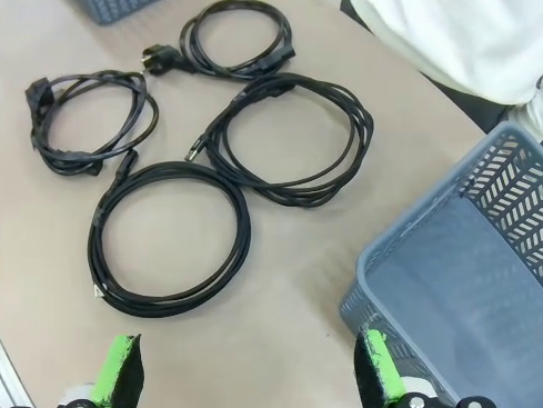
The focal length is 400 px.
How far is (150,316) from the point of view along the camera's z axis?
35.2cm

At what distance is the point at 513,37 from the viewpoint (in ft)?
1.285

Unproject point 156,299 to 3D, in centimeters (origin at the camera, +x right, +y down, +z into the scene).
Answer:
(-10.8, 8.9, 35.7)

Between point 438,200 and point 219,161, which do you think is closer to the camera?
point 438,200

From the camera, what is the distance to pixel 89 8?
49.9 centimetres

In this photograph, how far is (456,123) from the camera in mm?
468

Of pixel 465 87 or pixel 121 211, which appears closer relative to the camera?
pixel 121 211

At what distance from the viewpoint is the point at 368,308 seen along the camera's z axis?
0.274 metres

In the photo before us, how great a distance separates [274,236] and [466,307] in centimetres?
21.3

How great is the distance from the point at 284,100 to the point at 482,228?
0.891ft

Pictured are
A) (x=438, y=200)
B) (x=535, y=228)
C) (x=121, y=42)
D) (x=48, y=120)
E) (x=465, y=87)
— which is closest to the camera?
(x=438, y=200)

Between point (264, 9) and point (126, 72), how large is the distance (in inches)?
8.45

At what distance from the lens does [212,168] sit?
1.401 ft

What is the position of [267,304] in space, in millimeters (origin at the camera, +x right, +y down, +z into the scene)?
(-4, 94, 371)

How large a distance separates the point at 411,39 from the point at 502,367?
403 mm

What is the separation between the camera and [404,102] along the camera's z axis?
18.74 inches

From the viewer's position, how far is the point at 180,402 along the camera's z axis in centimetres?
32.9

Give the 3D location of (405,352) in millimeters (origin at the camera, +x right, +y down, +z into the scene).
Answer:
(94, 102, 255)

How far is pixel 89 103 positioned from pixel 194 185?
0.621 feet

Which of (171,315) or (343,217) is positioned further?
(343,217)

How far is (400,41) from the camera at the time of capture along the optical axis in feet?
1.616

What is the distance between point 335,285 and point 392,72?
0.293 meters

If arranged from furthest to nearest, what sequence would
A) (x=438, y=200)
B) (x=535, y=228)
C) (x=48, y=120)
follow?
(x=48, y=120), (x=535, y=228), (x=438, y=200)
